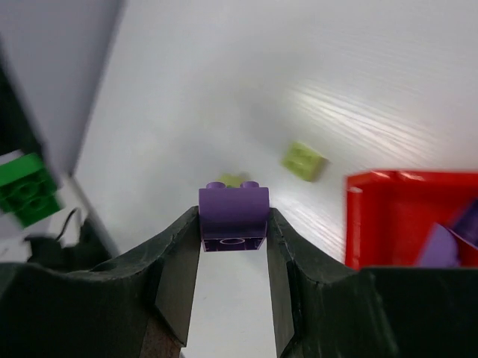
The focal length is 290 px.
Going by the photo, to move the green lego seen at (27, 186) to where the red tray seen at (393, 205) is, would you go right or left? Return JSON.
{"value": "right"}
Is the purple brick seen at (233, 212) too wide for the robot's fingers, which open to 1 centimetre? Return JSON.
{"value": true}
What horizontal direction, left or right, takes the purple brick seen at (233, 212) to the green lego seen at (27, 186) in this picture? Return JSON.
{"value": "left"}
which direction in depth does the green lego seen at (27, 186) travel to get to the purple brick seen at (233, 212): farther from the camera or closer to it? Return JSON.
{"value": "closer"}
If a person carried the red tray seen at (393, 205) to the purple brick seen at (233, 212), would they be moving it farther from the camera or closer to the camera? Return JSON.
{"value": "closer"}
